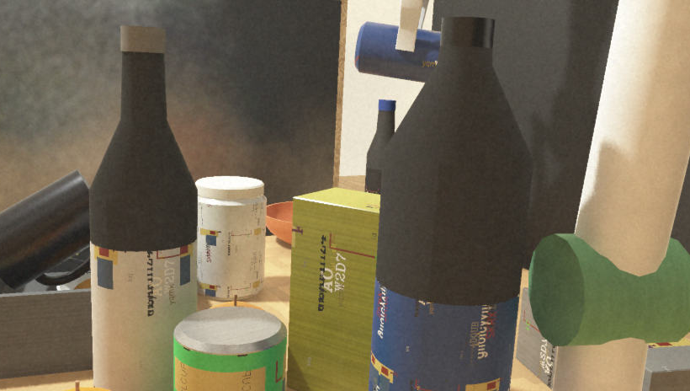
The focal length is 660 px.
Compute the norm of the vector from the jar at (391, 59) to the point at (544, 357). Roughly 40.9 centimetres.
Compute the norm of the vector from the point at (220, 281) to the point at (342, 324). Roughly 27.8 centimetres.
Compute the norm of the vector from the point at (110, 261) to the bottle at (451, 231). Roughly 24.1 centimetres.
Compute the norm of the vector from the point at (335, 329) to the point at (394, 274). Roughly 18.5 centimetres.
Looking at this photo, is the point at (342, 324) or the bottle at (451, 231) farther from where the picture was taken? The point at (342, 324).
Which is nearer to us in this shot, the jar at (391, 59) or the point at (110, 261)? The point at (110, 261).
Which one is closer to the lens, the point at (335, 329) or the point at (394, 274), in this image? The point at (394, 274).
